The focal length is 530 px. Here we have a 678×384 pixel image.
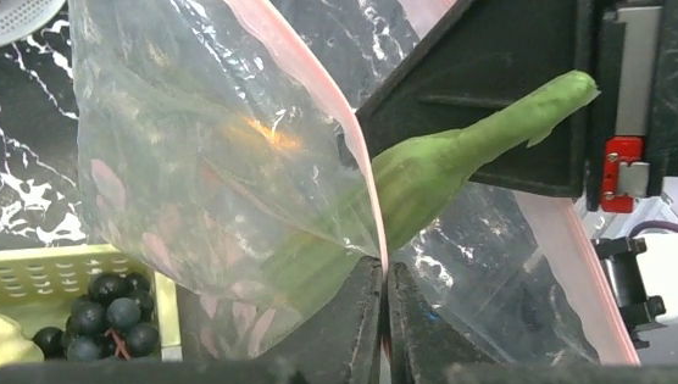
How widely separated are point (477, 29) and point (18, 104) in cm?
40.3

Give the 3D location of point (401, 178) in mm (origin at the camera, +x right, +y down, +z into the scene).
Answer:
(17, -3, 139)

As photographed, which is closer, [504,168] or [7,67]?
[504,168]

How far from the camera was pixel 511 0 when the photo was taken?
13.2cm

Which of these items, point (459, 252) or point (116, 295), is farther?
point (459, 252)

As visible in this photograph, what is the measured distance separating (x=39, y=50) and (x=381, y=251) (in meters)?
0.425

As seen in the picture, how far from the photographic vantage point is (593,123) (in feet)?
0.390

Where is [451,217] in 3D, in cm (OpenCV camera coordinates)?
(11.4, 2.6, 52.0)

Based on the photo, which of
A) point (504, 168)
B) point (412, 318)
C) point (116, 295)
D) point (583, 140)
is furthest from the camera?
point (116, 295)

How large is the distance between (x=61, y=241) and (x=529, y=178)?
1.176 feet

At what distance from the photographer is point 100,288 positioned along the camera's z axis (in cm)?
32.0

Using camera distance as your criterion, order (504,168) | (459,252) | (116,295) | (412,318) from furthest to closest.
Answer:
1. (459,252)
2. (116,295)
3. (504,168)
4. (412,318)

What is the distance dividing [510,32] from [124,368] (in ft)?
0.421

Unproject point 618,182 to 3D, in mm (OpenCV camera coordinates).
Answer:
(67, -2, 119)

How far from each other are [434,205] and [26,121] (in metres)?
0.390

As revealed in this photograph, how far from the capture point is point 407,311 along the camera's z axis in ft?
0.331

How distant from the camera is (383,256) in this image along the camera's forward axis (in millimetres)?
132

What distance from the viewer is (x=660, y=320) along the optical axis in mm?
349

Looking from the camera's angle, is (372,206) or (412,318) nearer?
(412,318)

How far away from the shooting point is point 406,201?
14.0cm

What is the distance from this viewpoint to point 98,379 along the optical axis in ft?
0.112

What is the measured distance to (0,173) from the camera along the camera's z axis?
0.403m

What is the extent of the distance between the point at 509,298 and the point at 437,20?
0.389 meters
